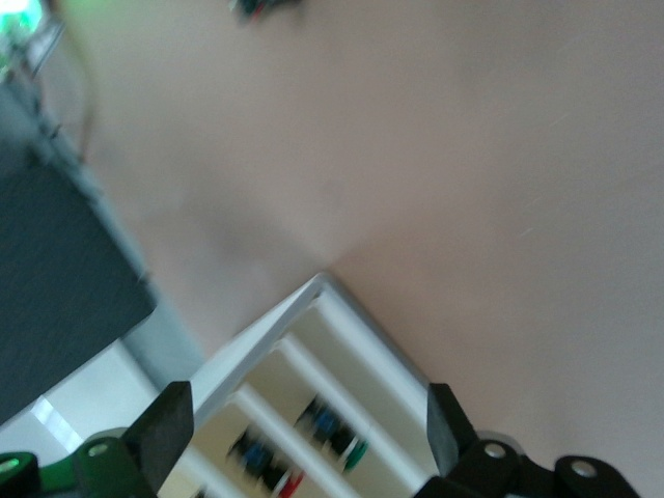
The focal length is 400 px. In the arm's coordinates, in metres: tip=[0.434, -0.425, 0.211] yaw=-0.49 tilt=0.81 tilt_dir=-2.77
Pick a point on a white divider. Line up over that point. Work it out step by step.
White divider: at (305, 363)
Where the gripper would land: (478, 187)
Gap right in the picture ≈ -0.109 m
Gap up in the picture ≈ -0.187 m
Picture right, in the arm's axes = (cos(yaw), sin(yaw)) = (cos(-0.49), sin(-0.49)) = (0.882, -0.471)
Picture up, in the arm's axes = (-sin(yaw), cos(yaw)) = (0.471, 0.882)
Move = gap right × picture right + gap up × picture up = -0.109 × (0.882, -0.471) + (-0.187) × (0.471, 0.882) = (-0.184, -0.114) m
Target = tip + move = (0.434, -0.425) + (-0.184, -0.114) = (0.250, -0.539) m
Distance to move = √((-0.184)² + (-0.114)²) = 0.216 m
Lined up to begin with (within 0.02 m)? 0.216 ≥ 0.02, so no
